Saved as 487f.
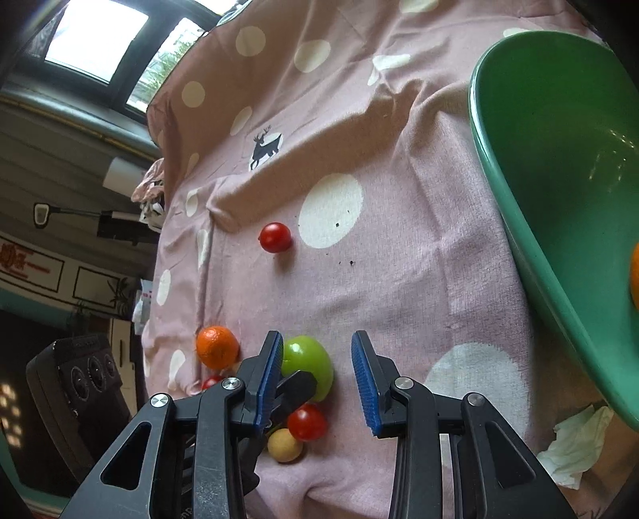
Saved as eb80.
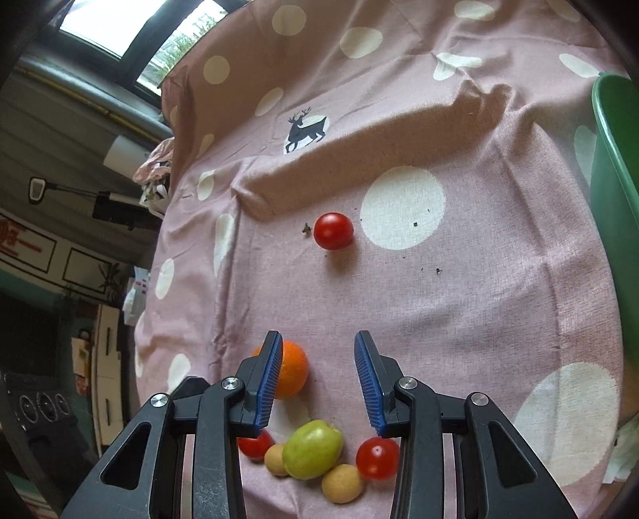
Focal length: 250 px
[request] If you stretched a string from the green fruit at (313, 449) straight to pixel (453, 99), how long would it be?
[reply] 252 millimeters
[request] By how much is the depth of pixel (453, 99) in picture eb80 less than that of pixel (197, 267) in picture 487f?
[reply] 196 millimeters
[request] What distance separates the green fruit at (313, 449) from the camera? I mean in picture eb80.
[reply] 116 millimeters
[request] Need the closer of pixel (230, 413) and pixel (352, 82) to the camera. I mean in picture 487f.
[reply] Pixel (230, 413)
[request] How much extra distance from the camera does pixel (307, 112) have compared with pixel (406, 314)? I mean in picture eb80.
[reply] 132 millimeters
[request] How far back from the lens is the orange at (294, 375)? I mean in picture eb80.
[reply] 145 millimeters
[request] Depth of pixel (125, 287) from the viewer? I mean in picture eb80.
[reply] 1667 millimeters
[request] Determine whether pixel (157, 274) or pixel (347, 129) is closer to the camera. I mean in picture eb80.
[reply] Pixel (347, 129)
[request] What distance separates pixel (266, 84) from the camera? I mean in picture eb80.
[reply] 356 millimeters
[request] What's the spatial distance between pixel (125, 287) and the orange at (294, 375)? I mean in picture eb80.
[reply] 2265 millimeters
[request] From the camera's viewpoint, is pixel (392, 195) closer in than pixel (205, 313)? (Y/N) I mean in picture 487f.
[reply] Y
